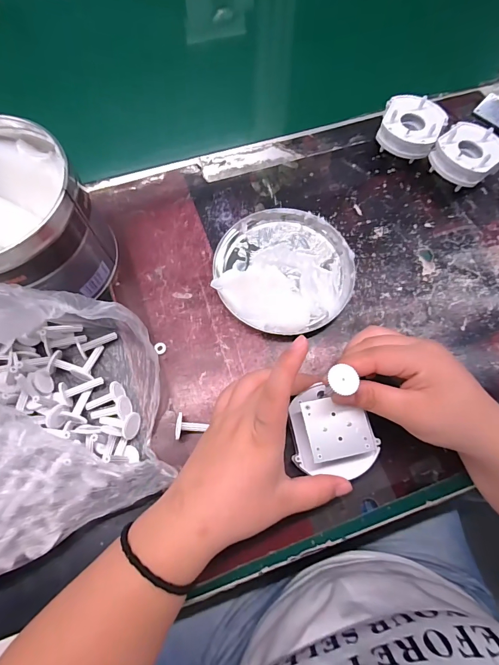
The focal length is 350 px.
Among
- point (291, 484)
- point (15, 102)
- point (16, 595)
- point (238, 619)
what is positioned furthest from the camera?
point (15, 102)

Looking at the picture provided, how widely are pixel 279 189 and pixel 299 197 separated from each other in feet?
0.074

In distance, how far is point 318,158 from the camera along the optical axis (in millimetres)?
382

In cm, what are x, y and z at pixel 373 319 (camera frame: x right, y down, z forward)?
(11.4, -1.2, 31.9)

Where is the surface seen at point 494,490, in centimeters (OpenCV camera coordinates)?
(17.4, 11.2, 24.5)

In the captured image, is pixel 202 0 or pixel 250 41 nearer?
pixel 202 0

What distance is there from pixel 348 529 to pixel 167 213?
32.7 cm

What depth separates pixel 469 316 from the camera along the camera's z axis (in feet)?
1.049

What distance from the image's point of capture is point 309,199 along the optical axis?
362 mm

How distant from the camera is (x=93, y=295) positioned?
31.1 cm

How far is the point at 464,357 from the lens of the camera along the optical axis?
0.307m

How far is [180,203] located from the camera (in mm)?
359

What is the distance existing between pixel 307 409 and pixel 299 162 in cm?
27.5

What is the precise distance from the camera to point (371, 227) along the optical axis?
353mm

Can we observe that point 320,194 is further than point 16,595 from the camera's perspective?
Yes

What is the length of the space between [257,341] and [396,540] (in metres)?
0.329

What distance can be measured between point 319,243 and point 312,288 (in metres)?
0.052

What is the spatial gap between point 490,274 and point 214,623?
467 millimetres

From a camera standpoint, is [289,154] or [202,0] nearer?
[289,154]

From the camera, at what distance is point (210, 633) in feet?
1.233

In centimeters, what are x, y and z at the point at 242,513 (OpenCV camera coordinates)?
(-0.4, 10.9, 20.9)

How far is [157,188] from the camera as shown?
1.198 feet

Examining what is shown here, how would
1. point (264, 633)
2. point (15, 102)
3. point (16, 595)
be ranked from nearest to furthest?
point (16, 595), point (264, 633), point (15, 102)
